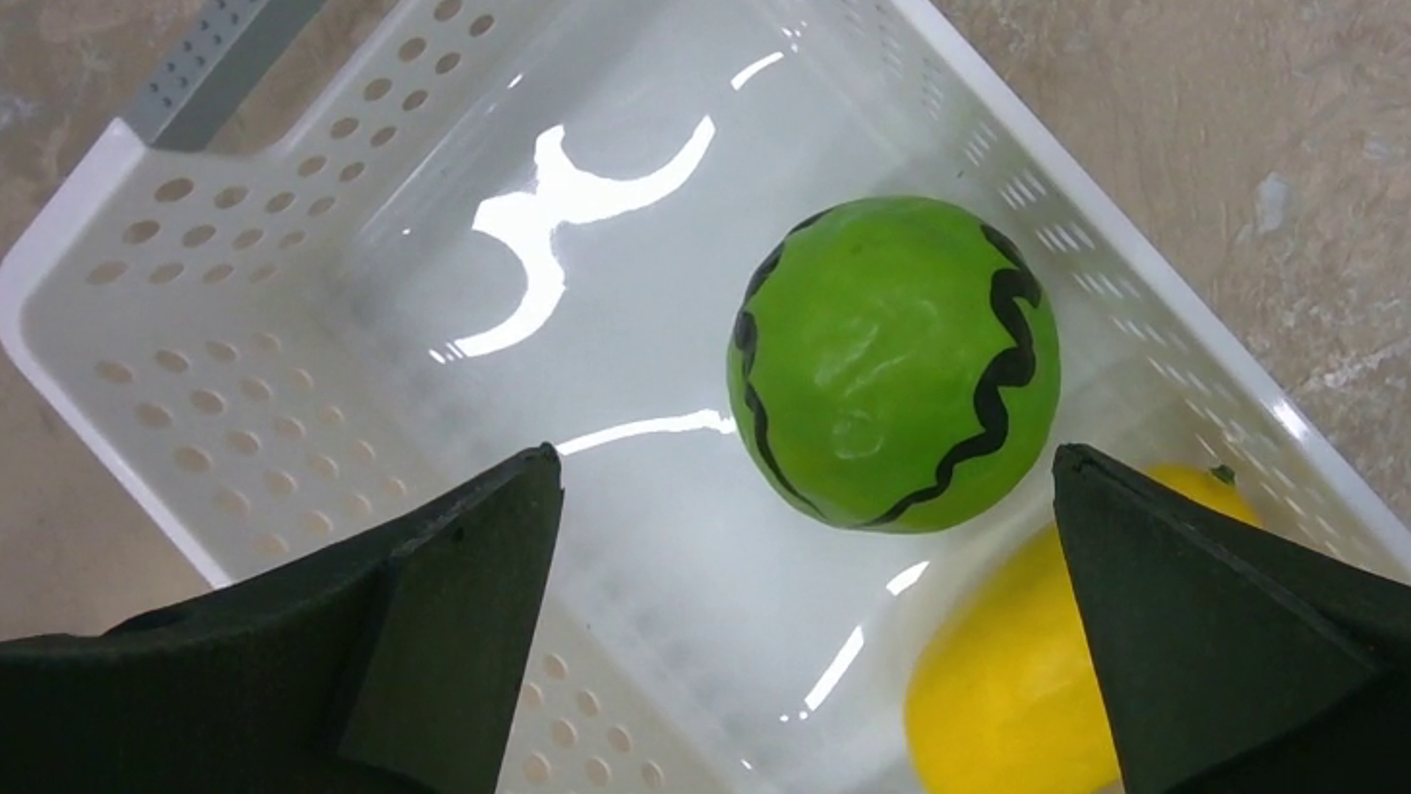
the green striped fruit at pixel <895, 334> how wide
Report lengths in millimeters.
I'd say 74 mm.
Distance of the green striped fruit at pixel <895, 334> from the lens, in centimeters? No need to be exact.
17 cm.
